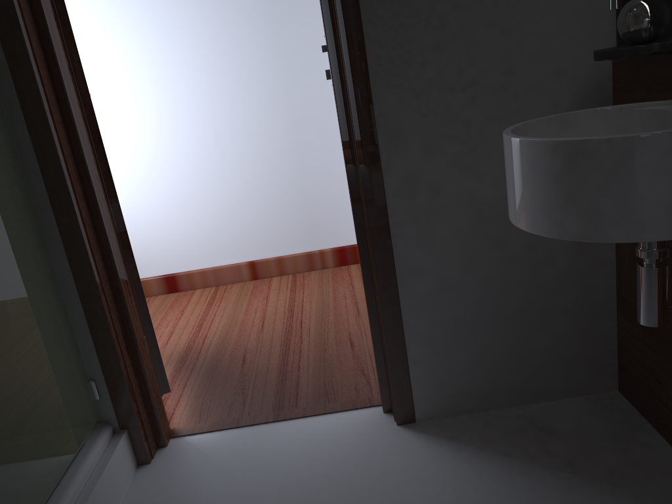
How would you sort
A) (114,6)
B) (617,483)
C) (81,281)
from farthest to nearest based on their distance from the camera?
(114,6) → (81,281) → (617,483)

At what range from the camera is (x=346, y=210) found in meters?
3.17

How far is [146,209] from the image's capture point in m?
3.13

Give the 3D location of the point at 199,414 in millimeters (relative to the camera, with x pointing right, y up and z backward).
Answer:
(-463, -550, -1969)

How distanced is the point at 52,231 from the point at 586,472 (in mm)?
1491

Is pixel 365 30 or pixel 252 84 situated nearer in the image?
pixel 365 30

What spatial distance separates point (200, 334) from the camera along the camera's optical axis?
2.63m

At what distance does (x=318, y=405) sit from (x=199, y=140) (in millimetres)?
1702

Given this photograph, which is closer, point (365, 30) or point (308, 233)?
point (365, 30)

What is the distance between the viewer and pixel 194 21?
287 centimetres

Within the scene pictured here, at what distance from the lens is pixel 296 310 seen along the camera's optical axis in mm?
2718

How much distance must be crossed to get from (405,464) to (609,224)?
0.93 m

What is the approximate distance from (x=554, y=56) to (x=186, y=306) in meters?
2.19

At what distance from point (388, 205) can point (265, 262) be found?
1759mm

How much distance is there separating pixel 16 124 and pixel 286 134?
1.70 metres

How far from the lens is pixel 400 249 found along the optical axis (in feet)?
5.18

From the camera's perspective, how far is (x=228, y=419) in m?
1.91

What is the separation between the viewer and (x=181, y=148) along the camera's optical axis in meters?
3.05

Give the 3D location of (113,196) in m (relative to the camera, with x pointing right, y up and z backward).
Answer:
(-0.65, 0.16, -1.69)

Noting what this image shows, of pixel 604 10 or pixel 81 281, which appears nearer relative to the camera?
pixel 604 10

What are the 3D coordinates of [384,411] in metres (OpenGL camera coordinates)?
(0.15, -0.49, -1.81)

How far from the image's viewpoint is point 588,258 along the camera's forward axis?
1604 mm

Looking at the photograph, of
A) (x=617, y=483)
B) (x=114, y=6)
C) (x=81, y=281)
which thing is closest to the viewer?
(x=617, y=483)
